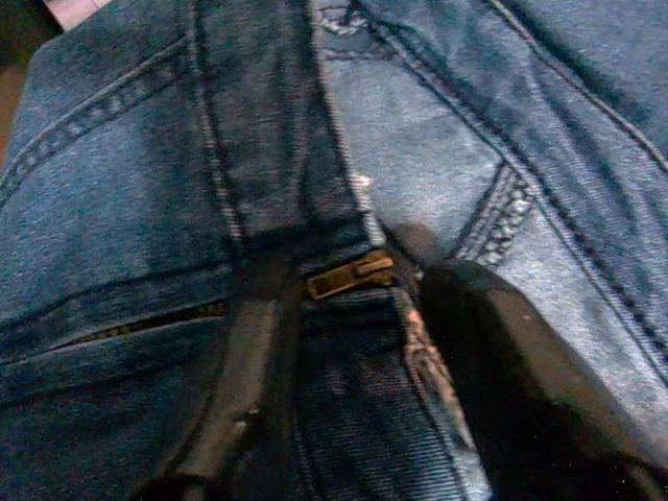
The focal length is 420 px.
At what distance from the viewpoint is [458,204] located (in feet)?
0.367

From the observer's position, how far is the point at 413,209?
0.112 meters

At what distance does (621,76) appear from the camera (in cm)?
11.6

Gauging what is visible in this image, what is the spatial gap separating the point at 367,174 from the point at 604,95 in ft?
0.225

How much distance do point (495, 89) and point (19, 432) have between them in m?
0.148

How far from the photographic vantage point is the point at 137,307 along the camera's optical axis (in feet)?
0.332

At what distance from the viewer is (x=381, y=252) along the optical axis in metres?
0.101

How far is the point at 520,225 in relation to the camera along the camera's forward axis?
11.2cm

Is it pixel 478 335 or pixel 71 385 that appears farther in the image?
pixel 71 385

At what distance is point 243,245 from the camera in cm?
10.2

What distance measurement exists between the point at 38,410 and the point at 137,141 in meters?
0.072

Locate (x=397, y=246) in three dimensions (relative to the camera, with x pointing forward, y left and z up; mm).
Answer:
(110, -17, 0)

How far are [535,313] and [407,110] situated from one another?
0.074m

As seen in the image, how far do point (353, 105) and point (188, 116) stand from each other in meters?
0.047

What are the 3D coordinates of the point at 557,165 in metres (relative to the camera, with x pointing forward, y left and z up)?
(0.115, -0.062, 0.022)

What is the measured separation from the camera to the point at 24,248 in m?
0.112

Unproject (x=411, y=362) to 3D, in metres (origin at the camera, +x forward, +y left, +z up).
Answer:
(0.095, -0.018, -0.027)

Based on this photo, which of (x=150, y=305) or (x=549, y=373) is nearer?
(x=549, y=373)

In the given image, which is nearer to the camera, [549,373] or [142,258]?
[549,373]

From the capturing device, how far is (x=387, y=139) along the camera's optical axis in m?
0.120

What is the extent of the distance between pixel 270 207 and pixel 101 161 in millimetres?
55
